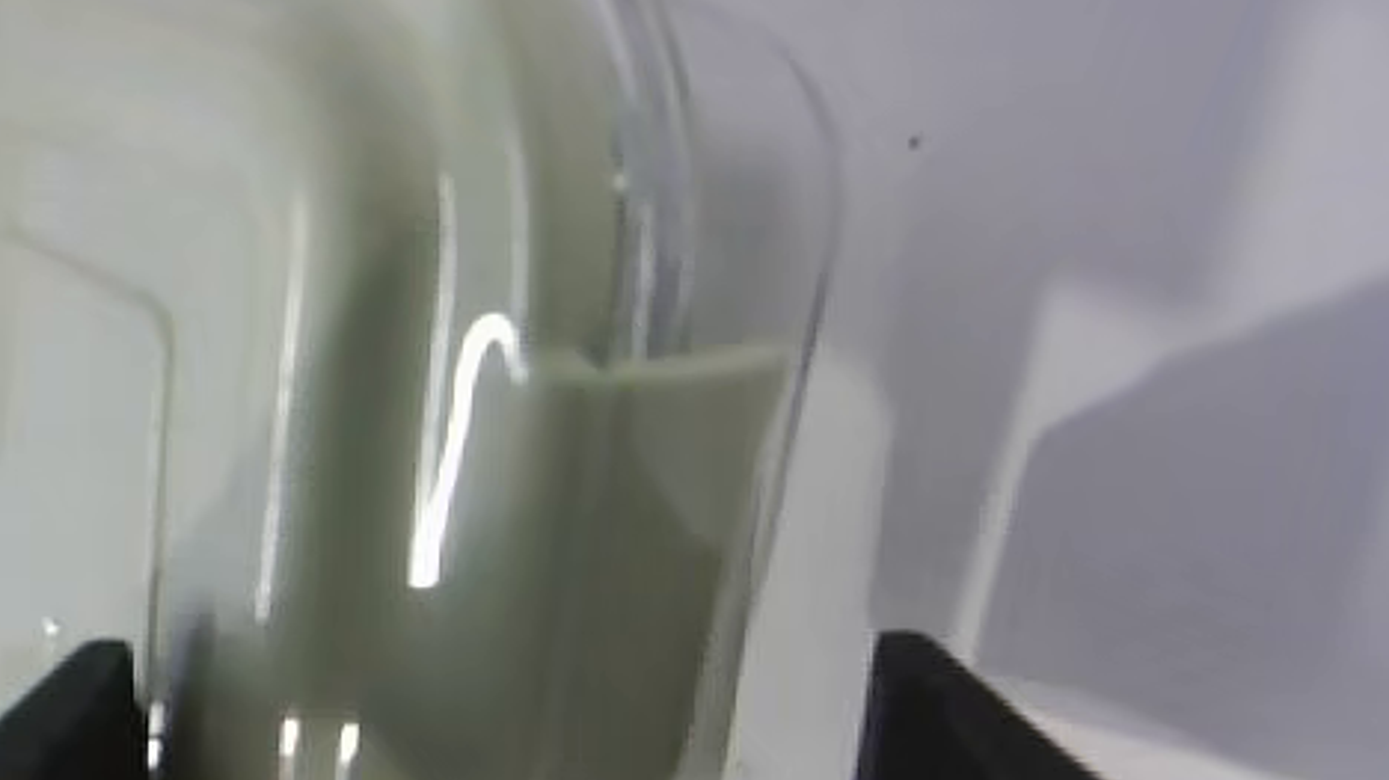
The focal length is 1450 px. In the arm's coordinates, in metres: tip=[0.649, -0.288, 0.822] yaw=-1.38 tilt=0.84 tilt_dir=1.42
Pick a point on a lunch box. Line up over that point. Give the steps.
Lunch box: at (330, 458)
Spot straight below the gripper: (497, 737)
Gap right in the image ≈ 0.010 m, ignoring height (the point only appears left of the landing spot because of the viewpoint)
Gap up in the image ≈ 0.029 m
Image right, in the arm's axes = (cos(yaw), sin(yaw)) = (cos(-1.38), sin(-1.38)) = (0.190, -0.982)
Image up, in the arm's axes = (-sin(yaw), cos(yaw)) = (0.982, 0.190)
Move = gap right · image right + gap up · image up = 0.010 · (0.190, -0.982) + 0.029 · (0.982, 0.190) = (0.030, -0.004) m
Goal = tip + move = (0.649, -0.288) + (0.030, -0.004) = (0.679, -0.292) m
Distance to move = √(0.030² + (-0.004)²) = 0.030 m
Already lined up (within 0.02 m)? 0.030 ≥ 0.02, so no
